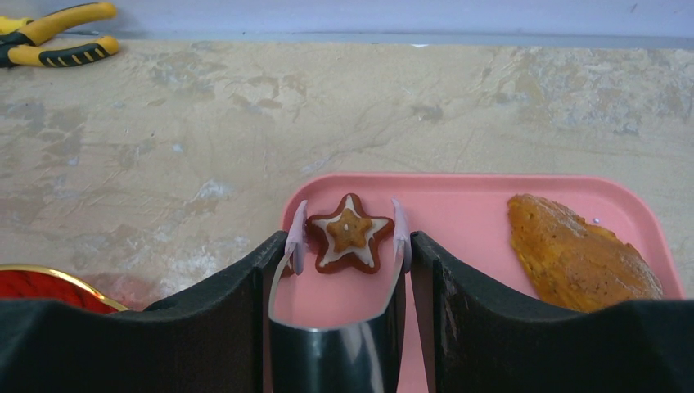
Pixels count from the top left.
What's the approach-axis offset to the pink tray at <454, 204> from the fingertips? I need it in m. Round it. 0.06
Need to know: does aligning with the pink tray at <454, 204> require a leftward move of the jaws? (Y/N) N
